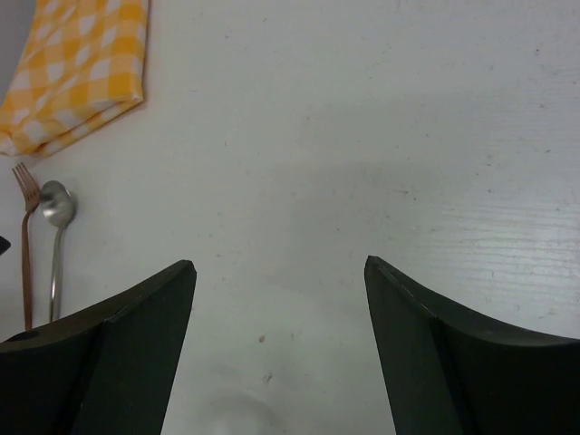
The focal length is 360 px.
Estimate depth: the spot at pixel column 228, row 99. 0.337 m
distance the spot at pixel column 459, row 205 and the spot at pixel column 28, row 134 0.468 m
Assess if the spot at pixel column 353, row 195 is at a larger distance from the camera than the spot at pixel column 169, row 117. no
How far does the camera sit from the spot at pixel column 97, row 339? 0.076 m
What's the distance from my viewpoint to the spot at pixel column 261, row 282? 0.274 m
